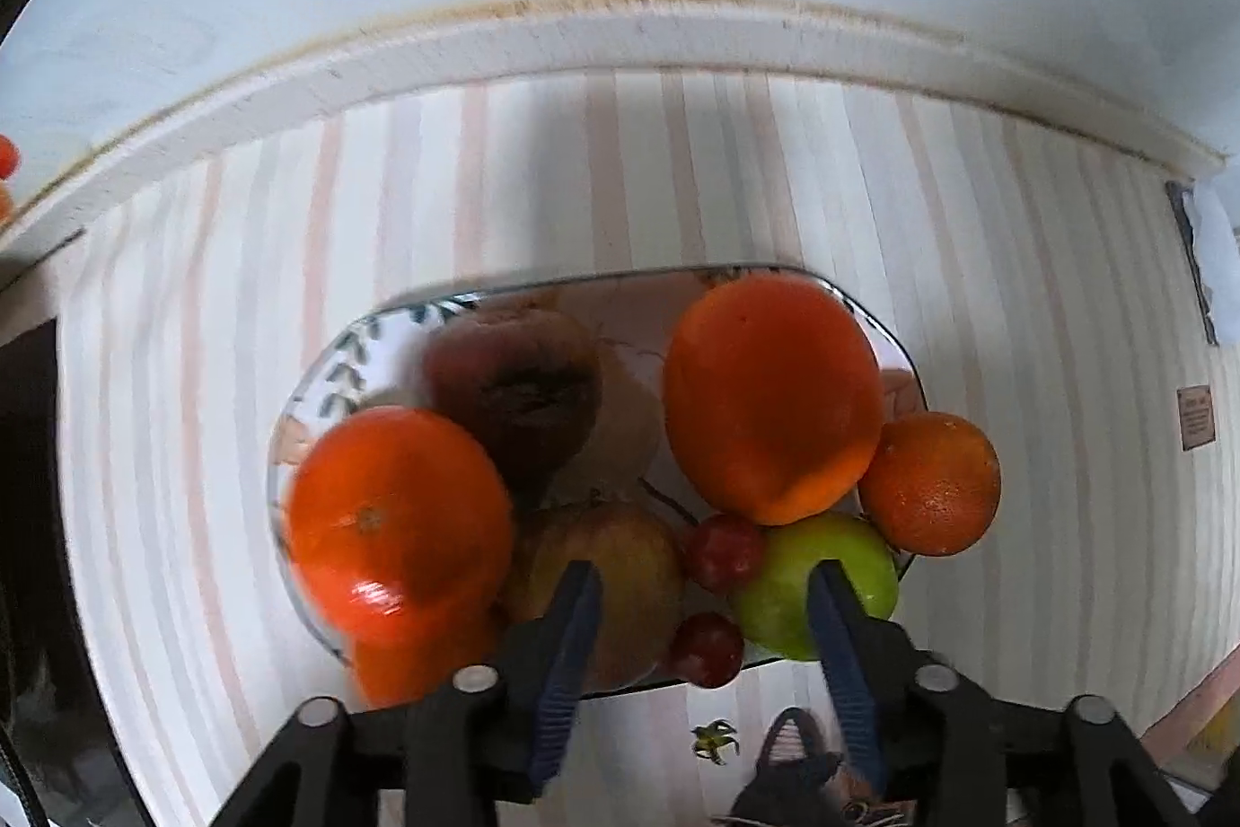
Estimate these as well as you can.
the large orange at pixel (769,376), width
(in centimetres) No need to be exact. 7 cm
